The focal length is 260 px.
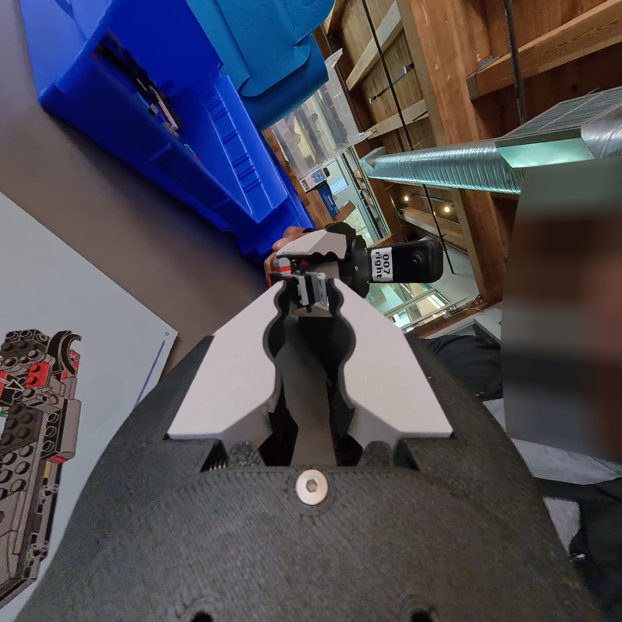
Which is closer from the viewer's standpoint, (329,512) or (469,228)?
(329,512)

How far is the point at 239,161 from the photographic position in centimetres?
35.6

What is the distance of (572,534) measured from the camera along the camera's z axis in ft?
0.82

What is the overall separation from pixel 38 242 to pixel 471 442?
19.1 cm

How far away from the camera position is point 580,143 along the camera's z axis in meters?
1.47

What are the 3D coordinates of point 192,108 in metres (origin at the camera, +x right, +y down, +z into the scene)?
(-0.179, -0.307, 0.396)

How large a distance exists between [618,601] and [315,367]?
0.37 meters

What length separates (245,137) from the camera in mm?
365

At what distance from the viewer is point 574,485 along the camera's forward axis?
0.871ft

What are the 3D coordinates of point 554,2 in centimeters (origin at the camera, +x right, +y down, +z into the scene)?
(199.8, -253.9, 214.5)

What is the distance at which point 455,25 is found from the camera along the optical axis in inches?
110.11

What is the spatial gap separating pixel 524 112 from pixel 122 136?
10.599ft

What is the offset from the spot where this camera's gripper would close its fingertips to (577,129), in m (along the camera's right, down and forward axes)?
(1.451, -0.972, 1.271)

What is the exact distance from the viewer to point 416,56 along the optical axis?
306.7 cm

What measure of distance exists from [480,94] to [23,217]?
4.19 metres

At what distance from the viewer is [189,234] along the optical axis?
0.27 meters

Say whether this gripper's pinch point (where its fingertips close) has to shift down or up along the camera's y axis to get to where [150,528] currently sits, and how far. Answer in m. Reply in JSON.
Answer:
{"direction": "down", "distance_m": 0.054}

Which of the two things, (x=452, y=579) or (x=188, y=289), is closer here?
(x=452, y=579)

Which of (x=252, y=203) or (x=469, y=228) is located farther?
(x=469, y=228)

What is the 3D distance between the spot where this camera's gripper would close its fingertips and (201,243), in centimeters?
18.8

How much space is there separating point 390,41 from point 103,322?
614.2 centimetres

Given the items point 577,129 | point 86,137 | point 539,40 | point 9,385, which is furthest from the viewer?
point 539,40

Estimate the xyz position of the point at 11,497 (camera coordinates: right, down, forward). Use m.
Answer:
(-0.092, 0.057, 0.080)

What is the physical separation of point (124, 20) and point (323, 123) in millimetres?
1516

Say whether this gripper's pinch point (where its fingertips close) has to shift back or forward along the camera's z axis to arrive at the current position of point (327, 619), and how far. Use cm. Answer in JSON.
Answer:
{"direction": "back", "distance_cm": 11.6}

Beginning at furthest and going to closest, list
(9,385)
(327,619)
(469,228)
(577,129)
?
(469,228) → (577,129) → (9,385) → (327,619)

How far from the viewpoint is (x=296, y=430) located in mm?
269
